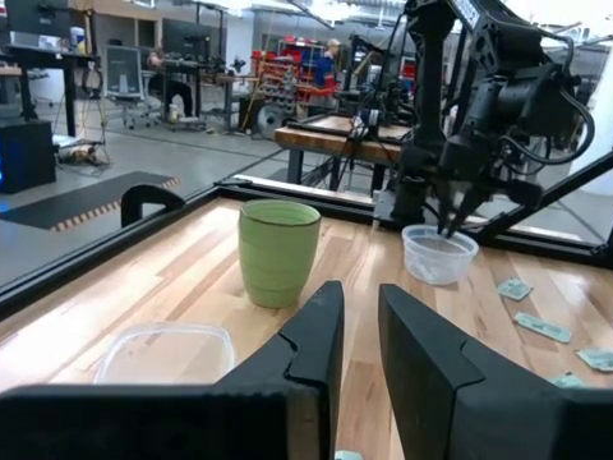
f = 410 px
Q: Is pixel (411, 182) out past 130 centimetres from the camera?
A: No
